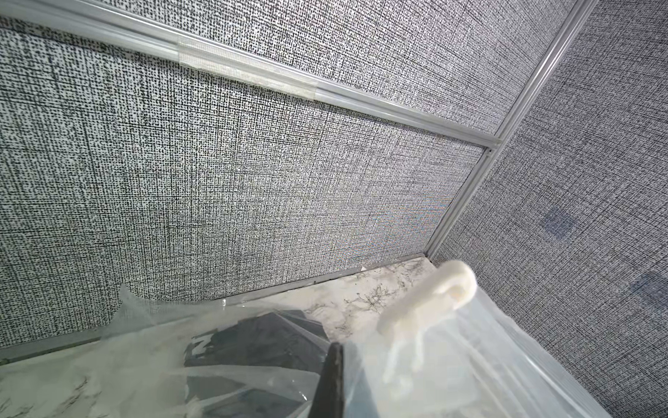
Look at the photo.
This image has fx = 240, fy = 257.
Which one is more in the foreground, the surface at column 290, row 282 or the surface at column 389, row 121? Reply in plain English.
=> The surface at column 389, row 121 is closer to the camera.
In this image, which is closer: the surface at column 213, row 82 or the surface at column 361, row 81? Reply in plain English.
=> The surface at column 213, row 82 is nearer.
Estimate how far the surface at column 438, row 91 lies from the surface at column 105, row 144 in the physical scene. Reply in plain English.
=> Straight line: 629 mm.
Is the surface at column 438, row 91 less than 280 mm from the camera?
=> nope
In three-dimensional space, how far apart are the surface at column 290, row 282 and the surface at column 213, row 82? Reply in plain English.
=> Looks like 471 mm.
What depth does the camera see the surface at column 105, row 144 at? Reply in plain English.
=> The camera is 342 mm from the surface at column 105, row 144.
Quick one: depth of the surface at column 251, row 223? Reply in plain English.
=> Looks like 530 mm.
